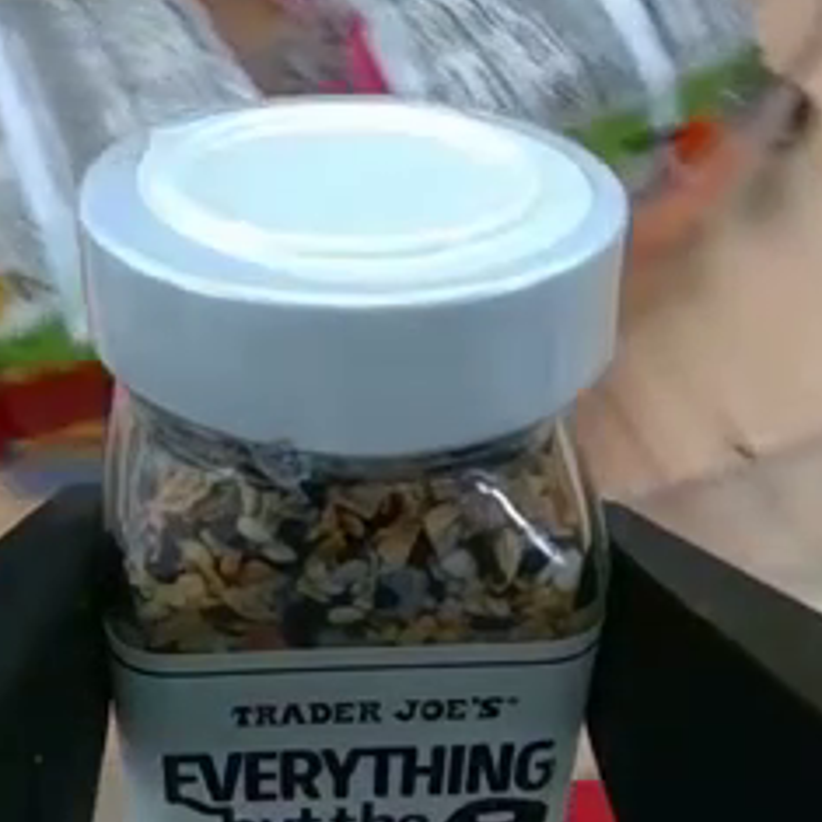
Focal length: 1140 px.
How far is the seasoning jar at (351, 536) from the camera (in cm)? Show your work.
Actual size ~ 3.8 cm
Opposite edges: (117, 536), (603, 536)
Size in pixels = 603 - 117 = 486 px
Depth = focal length * actual size / size in pixels = 1140 * 3.8 / 486 = 8.9 cm
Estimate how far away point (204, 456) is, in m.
0.09
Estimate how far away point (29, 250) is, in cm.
26.5
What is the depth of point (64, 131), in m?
0.27
